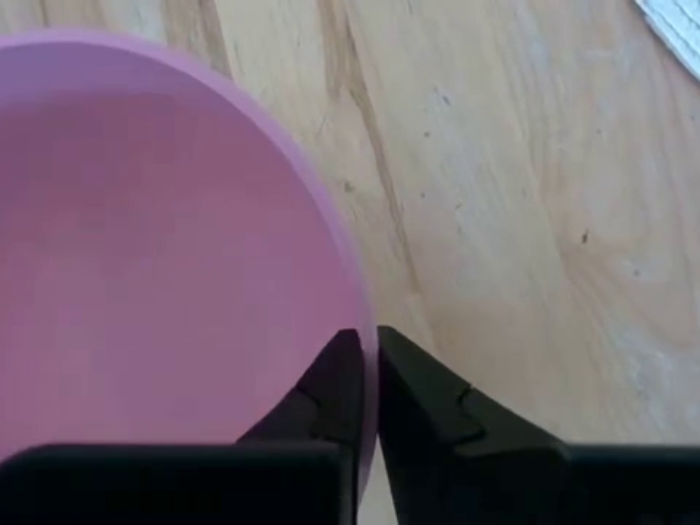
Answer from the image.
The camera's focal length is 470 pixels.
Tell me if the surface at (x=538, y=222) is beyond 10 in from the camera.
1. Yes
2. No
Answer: 2.
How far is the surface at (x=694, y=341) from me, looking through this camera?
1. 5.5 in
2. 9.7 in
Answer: 1.
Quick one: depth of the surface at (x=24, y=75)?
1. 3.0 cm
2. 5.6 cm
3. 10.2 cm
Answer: 3.
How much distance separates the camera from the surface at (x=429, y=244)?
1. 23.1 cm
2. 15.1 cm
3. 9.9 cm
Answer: 2.
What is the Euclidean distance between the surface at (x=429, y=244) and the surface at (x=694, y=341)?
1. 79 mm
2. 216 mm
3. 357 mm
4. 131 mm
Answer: 1.
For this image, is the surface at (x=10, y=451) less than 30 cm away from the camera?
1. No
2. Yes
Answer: 2.
